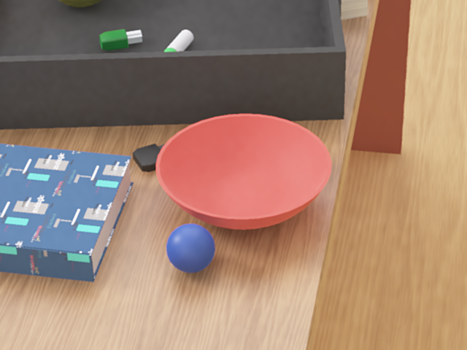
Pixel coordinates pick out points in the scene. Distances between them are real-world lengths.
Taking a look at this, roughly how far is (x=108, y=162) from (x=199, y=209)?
9.1cm

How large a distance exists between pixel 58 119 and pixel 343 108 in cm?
26.6

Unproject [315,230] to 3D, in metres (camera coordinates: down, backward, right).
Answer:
(0.047, -1.199, 0.069)

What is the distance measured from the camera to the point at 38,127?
132.5 centimetres

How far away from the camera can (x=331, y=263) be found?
212.5 cm

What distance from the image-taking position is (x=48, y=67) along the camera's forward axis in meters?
1.29

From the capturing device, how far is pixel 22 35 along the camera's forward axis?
1.45 m

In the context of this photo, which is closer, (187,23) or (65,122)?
(65,122)

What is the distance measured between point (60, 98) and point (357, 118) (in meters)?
1.07

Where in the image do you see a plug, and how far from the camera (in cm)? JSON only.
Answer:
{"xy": [119, 39], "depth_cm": 142.0}

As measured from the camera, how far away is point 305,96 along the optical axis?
4.302 feet

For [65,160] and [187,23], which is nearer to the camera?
[65,160]

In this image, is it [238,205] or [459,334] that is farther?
[459,334]

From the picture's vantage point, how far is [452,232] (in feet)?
7.14

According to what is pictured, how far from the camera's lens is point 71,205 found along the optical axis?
1184mm

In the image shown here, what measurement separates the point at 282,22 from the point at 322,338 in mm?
663

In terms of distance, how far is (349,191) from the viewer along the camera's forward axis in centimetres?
226.4

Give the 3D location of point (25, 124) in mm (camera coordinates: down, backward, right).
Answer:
(-47, -1323, -195)
